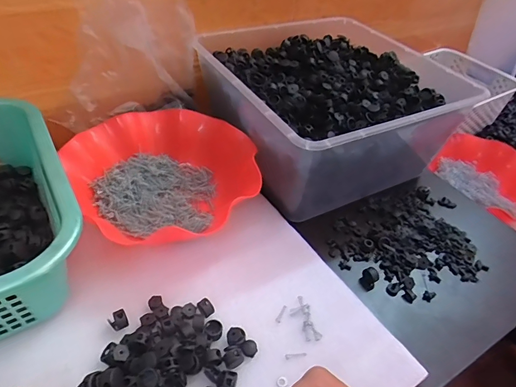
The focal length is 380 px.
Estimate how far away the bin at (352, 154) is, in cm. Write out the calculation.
Opposite edges: (207, 93), (488, 93)
Physical size ≈ 40.6 cm
Size in the image = 488 - 207 = 281 px
Distance = focal length · physical size / size in the image = 380 · 40.6 / 281 = 54.9 cm
